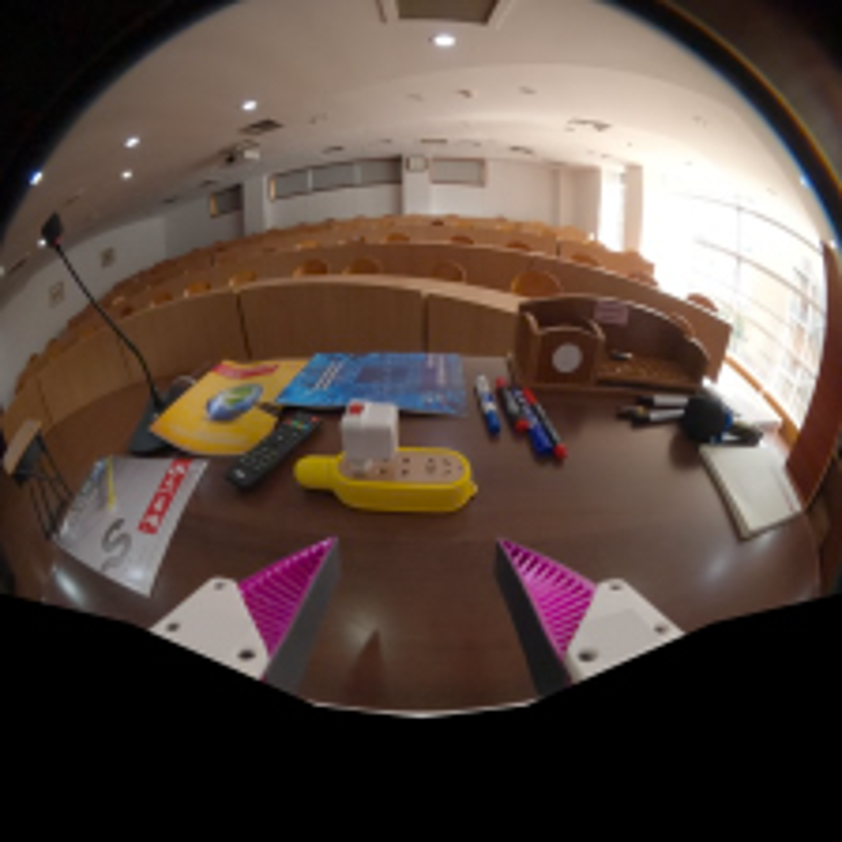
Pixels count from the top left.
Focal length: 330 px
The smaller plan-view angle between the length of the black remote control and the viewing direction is 25°.
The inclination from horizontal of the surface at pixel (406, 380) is 2°.
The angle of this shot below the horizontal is 36°.
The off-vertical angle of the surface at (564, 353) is 3°.
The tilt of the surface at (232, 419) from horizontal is 2°.
